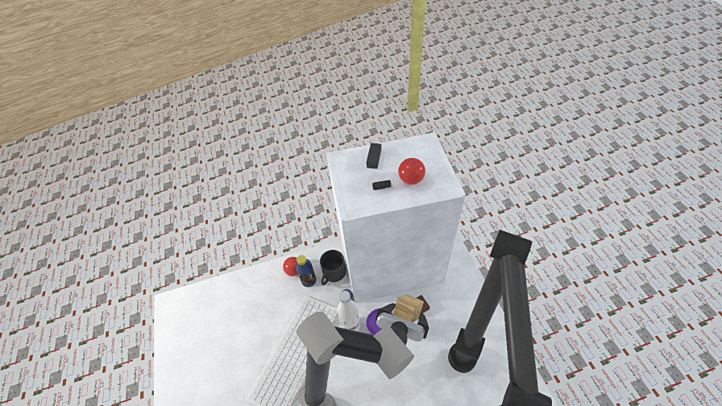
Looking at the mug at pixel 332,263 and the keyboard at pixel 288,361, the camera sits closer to the keyboard.
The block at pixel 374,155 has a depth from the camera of 1.04 meters.
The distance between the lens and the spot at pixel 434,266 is 1.23 meters.
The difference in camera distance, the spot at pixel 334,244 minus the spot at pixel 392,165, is 0.42 meters.
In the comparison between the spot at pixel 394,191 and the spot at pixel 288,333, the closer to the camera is the spot at pixel 394,191.
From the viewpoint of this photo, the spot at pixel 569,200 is 2.57 meters away.
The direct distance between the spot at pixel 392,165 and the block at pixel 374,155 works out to 0.05 meters.
